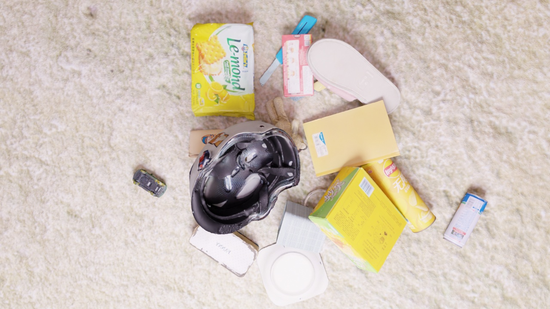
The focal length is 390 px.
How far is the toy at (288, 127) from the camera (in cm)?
99.4
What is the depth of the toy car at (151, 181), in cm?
100.9
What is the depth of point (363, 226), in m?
0.891
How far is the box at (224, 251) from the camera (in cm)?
99.8
